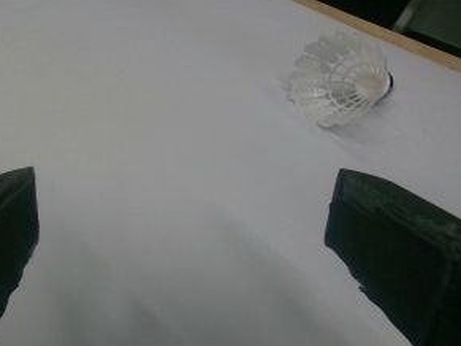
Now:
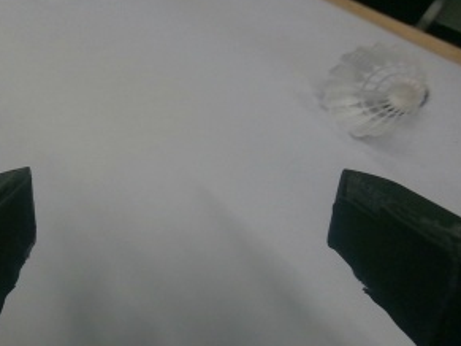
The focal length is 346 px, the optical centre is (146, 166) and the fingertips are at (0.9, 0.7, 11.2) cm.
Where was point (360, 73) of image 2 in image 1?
[325, 64]
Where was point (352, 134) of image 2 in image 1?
[320, 124]
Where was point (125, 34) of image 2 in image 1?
[92, 34]
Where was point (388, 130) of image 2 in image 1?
[356, 120]
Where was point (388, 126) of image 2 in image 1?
[355, 115]
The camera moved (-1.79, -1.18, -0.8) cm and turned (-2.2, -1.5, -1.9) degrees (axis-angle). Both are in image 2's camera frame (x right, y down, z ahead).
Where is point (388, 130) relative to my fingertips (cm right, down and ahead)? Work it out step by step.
Same point in image 1: (356, 120)
Lens distortion: small
With the camera's turn undone = (356, 120) rotated by (2.2, 1.5, 1.9) degrees = (371, 113)
Disparity in x = 371 − 388 = -17 px
Pixels from centre = 371 − 146 = 225 px
Depth = (focal length × move right − pixels from centre × move ahead) ÷ disparity = (346 × (-1.79) − 225 × (-0.8)) ÷ (-17) = (-619.34 − (-180)) ÷ (-17) = -439.34 ÷ (-17) = 25.8 cm
Right of the camera ≈ 18.3 cm
Down from the camera ≈ -2.7 cm
From the fingertips = (right, down, depth) − fingertips = (18.3, -2.7, 25.8) − (0.9, 0.7, 11.2) = (17.4, -3.4, 14.6) cm
Would closing now pinch that exact spot? no
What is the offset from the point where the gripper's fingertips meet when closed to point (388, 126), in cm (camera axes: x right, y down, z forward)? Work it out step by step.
Same point in image 1: (355, 115)
Lens distortion: small
With the camera's turn undone = (355, 115) rotated by (2.2, 1.5, 1.9) degrees = (371, 108)
Disparity in y = 108 − 126 = -18 px
Pixels from centre = 108 − 166 = -58 px
Depth = (focal length × move down − pixels from centre × move ahead) ÷ disparity = (346 × (-1.18) − (-58) × (-0.8)) ÷ (-18) = (-408.28 − 46.4) ÷ (-18) = -454.68 ÷ (-18) = 25.3 cm
Right of the camera ≈ 17.9 cm
Down from the camera ≈ -2.9 cm
From the fingertips = (right, down, depth) − fingertips = (17.9, -2.9, 25.3) − (0.9, 0.7, 11.2) = (17.0, -3.6, 14.1) cm
Would closing now pinch that exact spot? no
